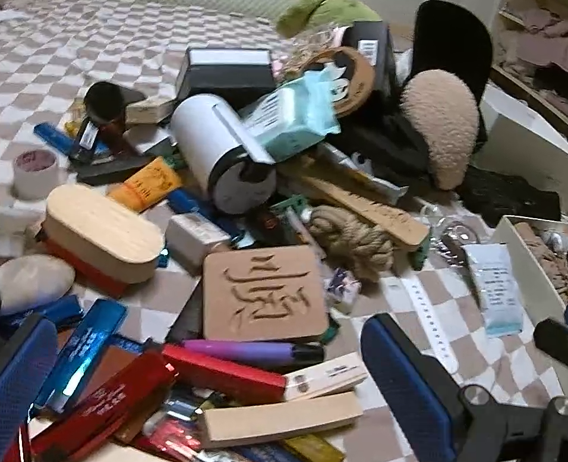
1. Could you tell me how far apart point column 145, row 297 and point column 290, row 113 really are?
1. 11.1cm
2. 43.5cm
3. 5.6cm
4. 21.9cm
4
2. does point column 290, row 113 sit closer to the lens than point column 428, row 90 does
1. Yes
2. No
1
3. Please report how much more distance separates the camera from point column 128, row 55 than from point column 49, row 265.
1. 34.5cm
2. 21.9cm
1
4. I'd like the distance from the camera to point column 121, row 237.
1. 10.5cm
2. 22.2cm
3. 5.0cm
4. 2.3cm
2
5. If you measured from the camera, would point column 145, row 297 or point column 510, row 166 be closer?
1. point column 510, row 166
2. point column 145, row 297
2
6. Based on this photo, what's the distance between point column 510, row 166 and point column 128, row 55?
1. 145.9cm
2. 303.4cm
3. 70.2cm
3
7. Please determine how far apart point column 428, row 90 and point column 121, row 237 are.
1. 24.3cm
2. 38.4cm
2
